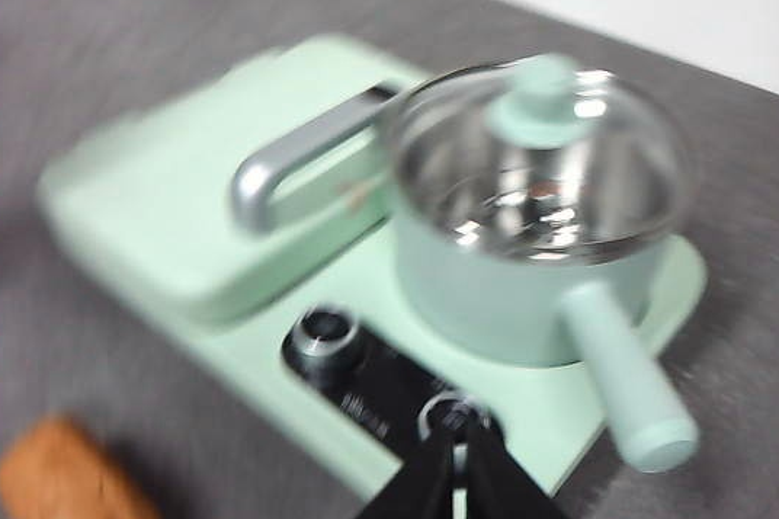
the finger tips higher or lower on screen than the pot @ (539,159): Lower
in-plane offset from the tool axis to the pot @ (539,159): Right: 4.6 cm, up: 0.7 cm
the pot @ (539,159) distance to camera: 36.1 cm
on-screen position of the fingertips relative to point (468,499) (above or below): Above
